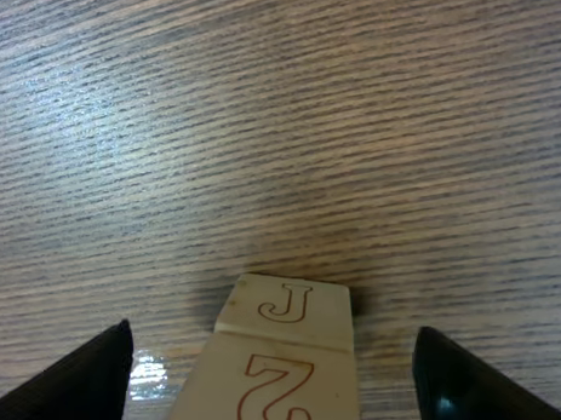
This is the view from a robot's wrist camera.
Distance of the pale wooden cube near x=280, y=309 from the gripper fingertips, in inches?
0.3 in

